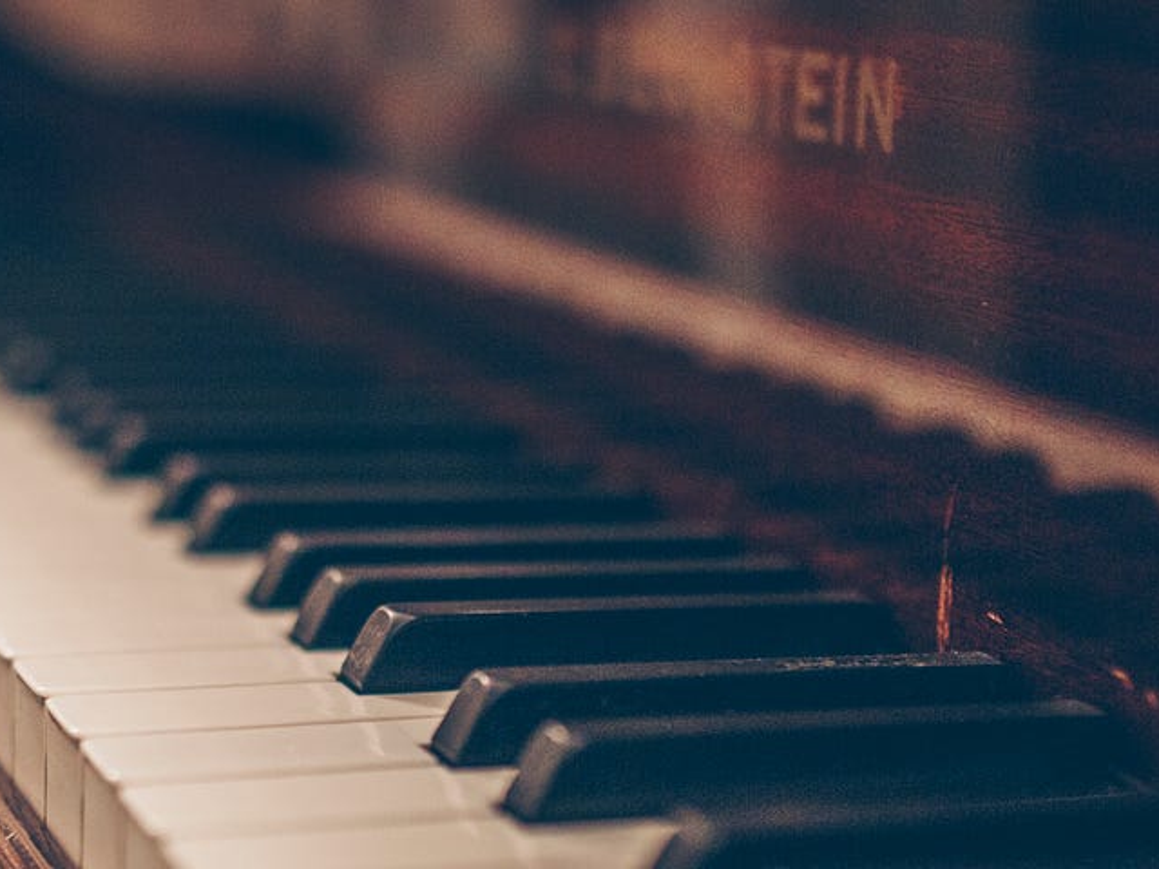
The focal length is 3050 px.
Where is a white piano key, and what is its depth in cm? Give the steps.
Location: (234, 708)
Opposite edges: (51, 714), (455, 694)
Size in the image = sqrt((455 - 51)^2 + (714 - 694)^2) = 404 px
True size: about 4.8 cm
Depth = focal length * true size / size in the image = 3050 * 4.8 / 404 = 36.2 cm
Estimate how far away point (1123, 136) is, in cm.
34.4
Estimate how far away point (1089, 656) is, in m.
0.348
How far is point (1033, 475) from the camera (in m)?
0.358
